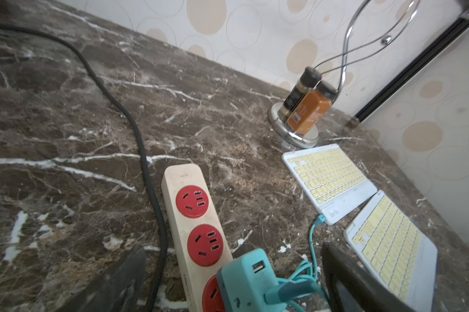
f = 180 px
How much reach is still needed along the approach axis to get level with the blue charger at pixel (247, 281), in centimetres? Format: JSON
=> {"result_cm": 1.0}
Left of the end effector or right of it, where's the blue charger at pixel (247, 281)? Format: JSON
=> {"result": "right"}
